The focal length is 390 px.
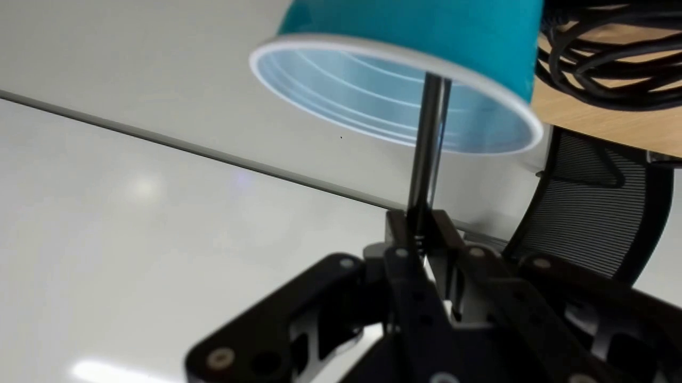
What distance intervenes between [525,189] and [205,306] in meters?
1.16

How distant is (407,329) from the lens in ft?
0.28

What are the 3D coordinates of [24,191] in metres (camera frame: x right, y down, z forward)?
(-1.016, -0.005, 1.247)

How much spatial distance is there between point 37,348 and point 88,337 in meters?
0.16

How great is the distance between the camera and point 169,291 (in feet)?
4.20

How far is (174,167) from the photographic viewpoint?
128.0cm

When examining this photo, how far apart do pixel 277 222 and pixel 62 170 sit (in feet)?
2.31

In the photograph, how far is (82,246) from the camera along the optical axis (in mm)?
1260

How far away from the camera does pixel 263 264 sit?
51.31 inches

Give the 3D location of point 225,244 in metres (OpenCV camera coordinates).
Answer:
(-0.391, 0.171, 1.292)

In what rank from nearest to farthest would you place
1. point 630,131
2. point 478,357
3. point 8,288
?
point 478,357 → point 630,131 → point 8,288

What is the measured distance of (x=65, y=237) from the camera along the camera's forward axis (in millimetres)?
1256

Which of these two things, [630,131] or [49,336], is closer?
[630,131]

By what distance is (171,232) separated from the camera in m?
1.28

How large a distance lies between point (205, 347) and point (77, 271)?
1452 mm

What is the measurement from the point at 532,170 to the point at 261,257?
979 mm

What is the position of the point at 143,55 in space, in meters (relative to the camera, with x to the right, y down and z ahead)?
(-0.635, -0.436, 1.241)

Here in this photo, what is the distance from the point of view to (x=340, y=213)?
4.348 ft

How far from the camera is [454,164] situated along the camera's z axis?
1352mm

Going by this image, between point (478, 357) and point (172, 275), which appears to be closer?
point (478, 357)

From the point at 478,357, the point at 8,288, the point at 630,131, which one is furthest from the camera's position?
the point at 8,288

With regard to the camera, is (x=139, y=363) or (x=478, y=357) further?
(x=139, y=363)

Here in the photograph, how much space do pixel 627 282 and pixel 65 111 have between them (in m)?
1.60
